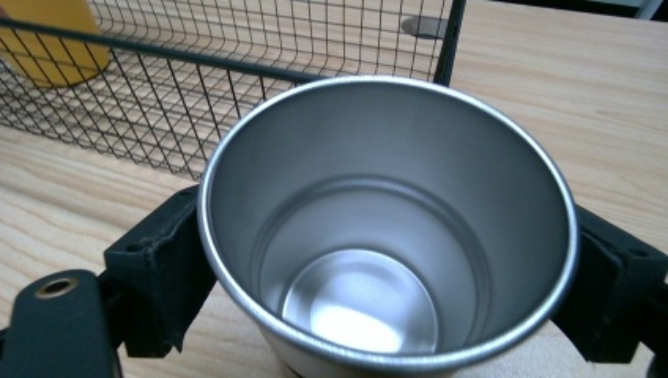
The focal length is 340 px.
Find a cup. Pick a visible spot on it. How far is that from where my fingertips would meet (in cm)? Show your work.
Where the fingertips would meet: at (360, 215), depth ≈ 11.2 cm
Cup: at (388, 226), depth ≈ 11.4 cm
Forward = object depth - fingertip depth = 11.4 - 11.2 = 0.2 cm
Right of the fingertips ≈ 1.0 cm
Down from the fingertips ≈ 0.4 cm
Straight-line distance = √(forward² + right² + down²) = √(0.2² + 1.0² + 0.4²) = 1.1 cm
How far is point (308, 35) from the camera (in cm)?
30.2
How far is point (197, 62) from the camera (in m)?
0.12
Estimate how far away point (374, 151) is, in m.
0.10
